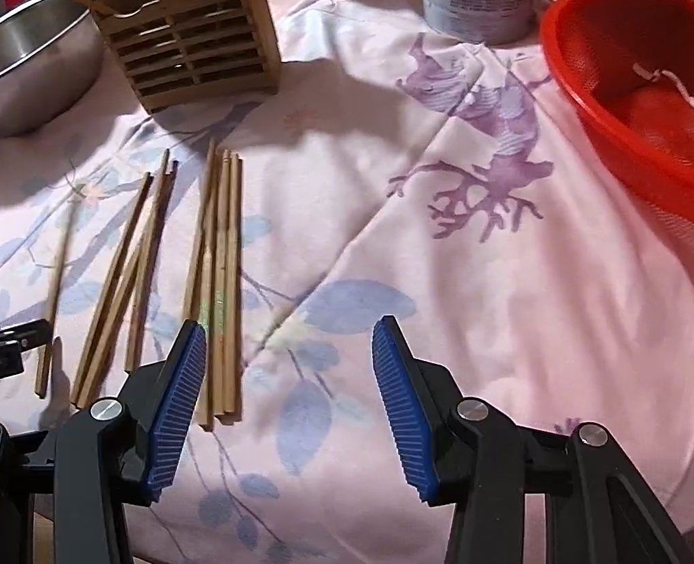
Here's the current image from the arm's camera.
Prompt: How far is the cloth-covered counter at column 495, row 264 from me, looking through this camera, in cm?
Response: About 24.4 cm

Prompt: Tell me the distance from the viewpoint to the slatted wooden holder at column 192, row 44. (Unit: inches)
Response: About 12.0 in

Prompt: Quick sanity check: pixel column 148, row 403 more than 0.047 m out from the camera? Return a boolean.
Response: True

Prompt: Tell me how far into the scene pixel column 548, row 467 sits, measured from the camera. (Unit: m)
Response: About 0.075 m

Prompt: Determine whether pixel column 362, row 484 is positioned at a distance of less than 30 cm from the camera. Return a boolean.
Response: True

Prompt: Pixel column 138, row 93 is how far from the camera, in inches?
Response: About 13.5 in

